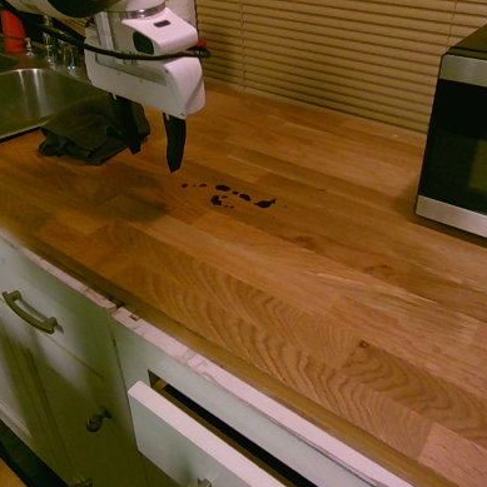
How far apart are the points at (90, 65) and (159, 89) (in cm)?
14.0
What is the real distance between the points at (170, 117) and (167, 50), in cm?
9.6
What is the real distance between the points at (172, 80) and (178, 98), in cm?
2.2
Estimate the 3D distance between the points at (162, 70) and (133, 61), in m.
0.05
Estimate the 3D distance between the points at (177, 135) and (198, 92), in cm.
8.0
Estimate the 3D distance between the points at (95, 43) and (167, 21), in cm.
12.6
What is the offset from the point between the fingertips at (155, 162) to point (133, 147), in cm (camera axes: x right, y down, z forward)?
-3.5, -2.3, 0.9
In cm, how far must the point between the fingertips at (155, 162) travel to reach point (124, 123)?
6.9
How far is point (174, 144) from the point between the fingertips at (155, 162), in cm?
7.4
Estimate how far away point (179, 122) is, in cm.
64.0
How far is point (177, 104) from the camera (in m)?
0.59
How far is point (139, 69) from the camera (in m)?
0.61
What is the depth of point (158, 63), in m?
0.57
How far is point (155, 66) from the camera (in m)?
0.59
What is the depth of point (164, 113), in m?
0.63
